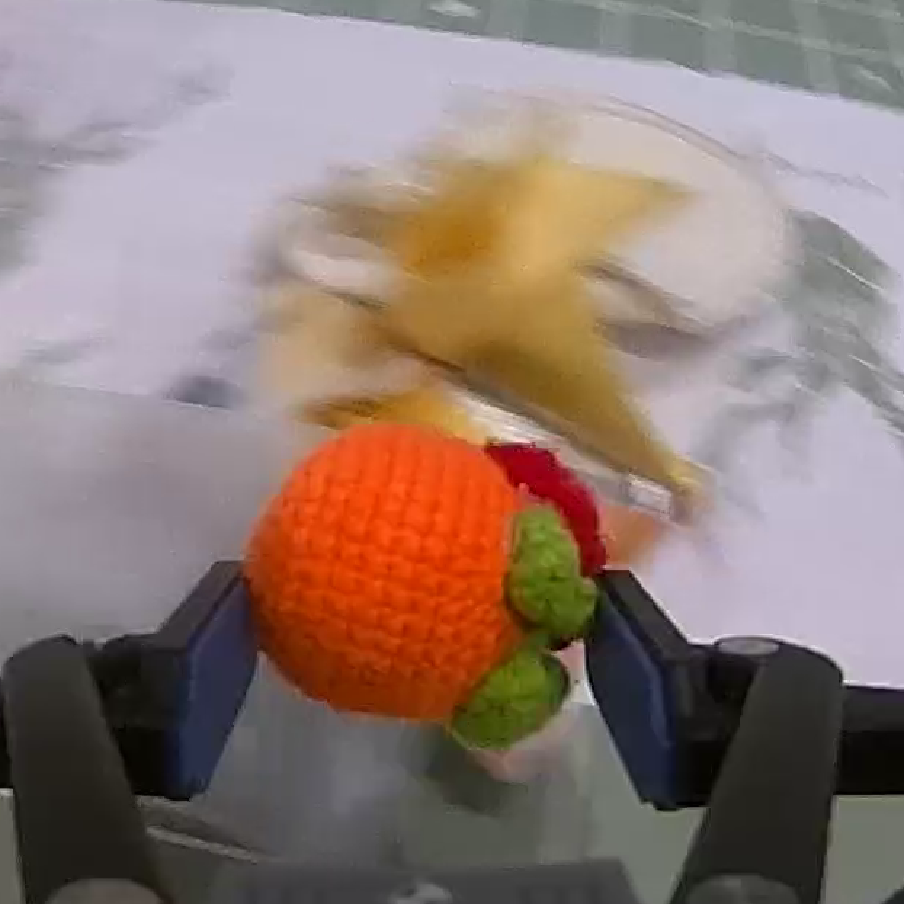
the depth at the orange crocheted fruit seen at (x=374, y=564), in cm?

12.2 centimeters

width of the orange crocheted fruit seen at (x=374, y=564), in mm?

31 millimeters

